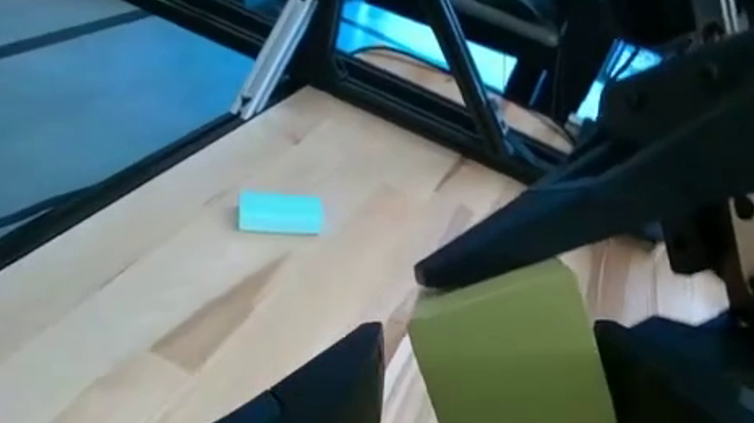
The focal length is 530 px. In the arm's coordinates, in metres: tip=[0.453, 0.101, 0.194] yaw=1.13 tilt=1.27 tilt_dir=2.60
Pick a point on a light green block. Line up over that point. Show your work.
Light green block: at (509, 368)
Going straight down, the gripper lands at: (497, 344)
Offset right in the image ≈ -0.001 m
Offset up in the image ≈ -0.013 m
Image right, in the arm's axes = (cos(yaw), sin(yaw)) = (cos(1.13), sin(1.13)) = (0.427, 0.904)
Image up, in the arm's axes = (-sin(yaw), cos(yaw)) = (-0.904, 0.427)
Move = offset right · image right + offset up · image up = -0.001 · (0.427, 0.904) + (-0.013) · (-0.904, 0.427) = (0.011, -0.006) m
Goal = tip + move = (0.453, 0.101) + (0.011, -0.006) = (0.464, 0.095) m
Distance to move = √(0.011² + (-0.006)²) = 0.013 m
Lined up before the move (within 0.02 m)? 0.013 < 0.02, so yes
